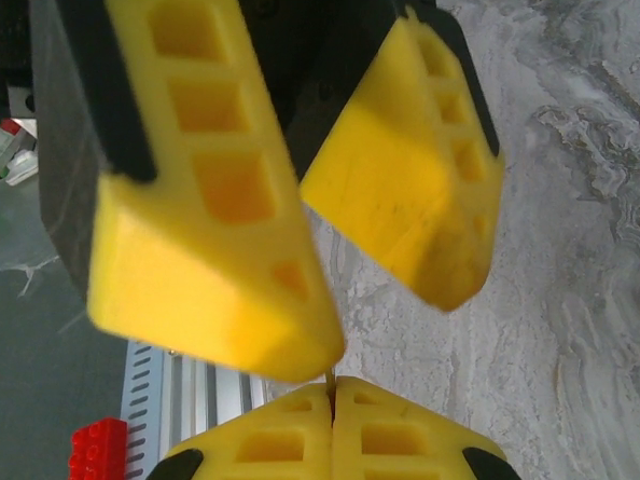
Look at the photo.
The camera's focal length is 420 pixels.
Q: Which of point (130, 454) and point (434, 258) is at the greater distance from the camera?
Options: point (434, 258) | point (130, 454)
A: point (130, 454)
Q: Tell me if point (583, 87) is nearer to the camera than 17 centimetres.
Options: No | Yes
A: No
Q: From where this photo was taken, how far away is point (88, 395)?
Options: 65.2 centimetres | 36.4 centimetres
A: 36.4 centimetres
Q: how far away is point (8, 73) from the camera in this shot
Options: 4.5 centimetres | 9.1 centimetres
A: 9.1 centimetres
